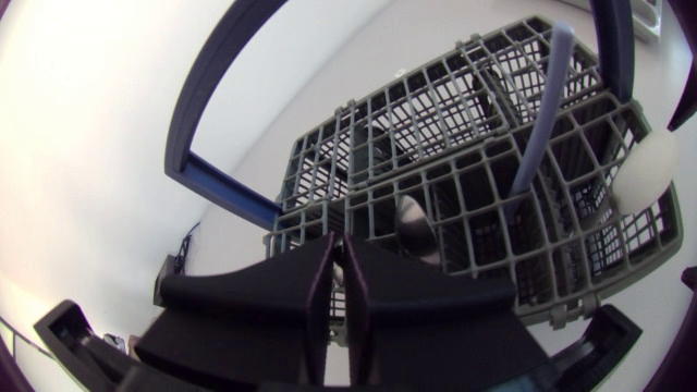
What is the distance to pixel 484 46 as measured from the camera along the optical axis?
0.114 meters

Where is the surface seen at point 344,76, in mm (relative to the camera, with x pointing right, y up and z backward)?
(13, 203, -467)

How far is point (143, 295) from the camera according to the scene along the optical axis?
88.1 cm

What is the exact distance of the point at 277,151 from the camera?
0.517 metres

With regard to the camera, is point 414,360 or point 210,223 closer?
point 414,360

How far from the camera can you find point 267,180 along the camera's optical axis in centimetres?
49.0

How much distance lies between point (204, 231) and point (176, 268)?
0.225 m

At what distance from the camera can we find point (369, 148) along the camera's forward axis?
0.149 m

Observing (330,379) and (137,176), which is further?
(137,176)

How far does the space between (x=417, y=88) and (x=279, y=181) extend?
1.157 feet

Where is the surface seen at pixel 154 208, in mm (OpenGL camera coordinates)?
(-606, -101, -645)

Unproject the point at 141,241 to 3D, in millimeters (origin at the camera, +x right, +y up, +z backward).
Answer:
(-751, -241, -696)

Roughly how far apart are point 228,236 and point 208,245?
13.1 cm

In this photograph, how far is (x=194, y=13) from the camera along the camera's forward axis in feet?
1.287

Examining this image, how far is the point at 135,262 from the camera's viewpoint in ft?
2.443

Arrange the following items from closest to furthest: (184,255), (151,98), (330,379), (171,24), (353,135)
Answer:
(353,135)
(330,379)
(171,24)
(151,98)
(184,255)

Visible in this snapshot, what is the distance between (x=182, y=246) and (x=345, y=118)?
82.4 centimetres

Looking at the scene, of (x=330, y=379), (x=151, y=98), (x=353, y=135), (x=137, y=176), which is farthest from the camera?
(x=137, y=176)

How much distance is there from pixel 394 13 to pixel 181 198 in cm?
78.9

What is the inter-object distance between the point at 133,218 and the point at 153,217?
8.8cm

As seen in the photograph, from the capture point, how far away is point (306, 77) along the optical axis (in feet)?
1.915

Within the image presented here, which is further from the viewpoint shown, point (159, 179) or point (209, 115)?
point (159, 179)

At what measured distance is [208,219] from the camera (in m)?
0.668
